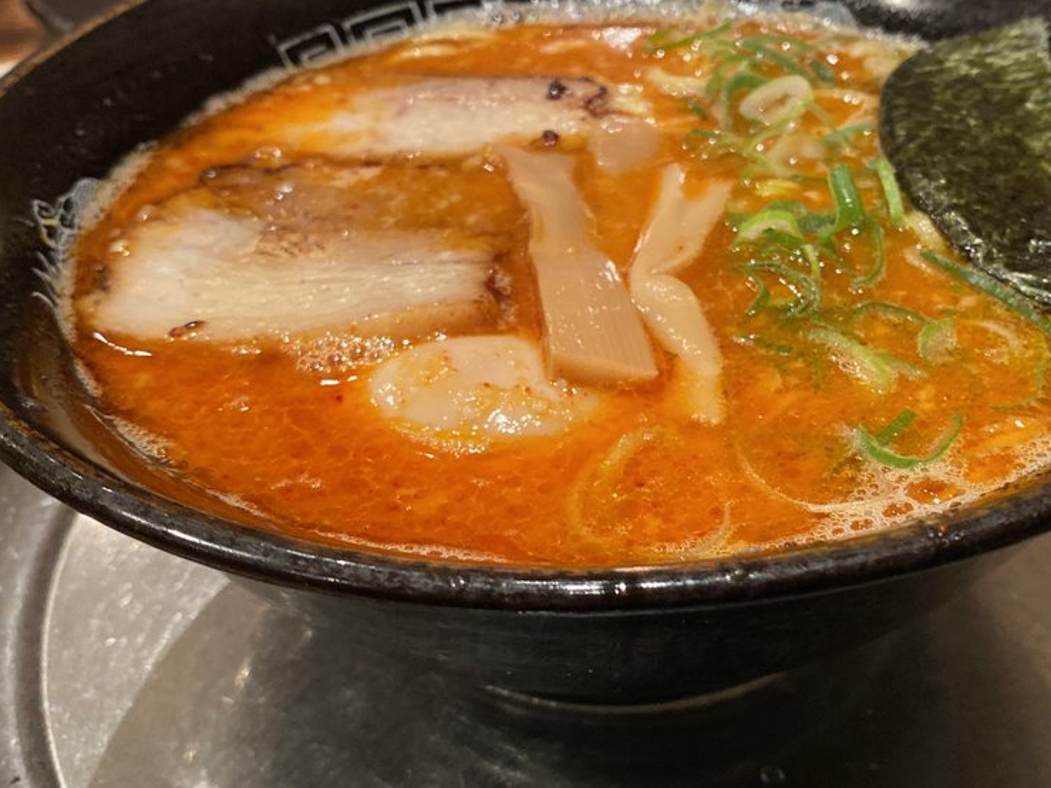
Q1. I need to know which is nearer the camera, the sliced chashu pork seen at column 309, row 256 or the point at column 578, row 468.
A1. The point at column 578, row 468, by the look of it.

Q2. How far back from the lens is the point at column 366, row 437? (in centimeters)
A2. Its depth is about 24 cm.

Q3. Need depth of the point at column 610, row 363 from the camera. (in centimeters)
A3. It's about 25 cm away.

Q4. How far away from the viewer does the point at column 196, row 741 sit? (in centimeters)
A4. It's about 25 cm away.

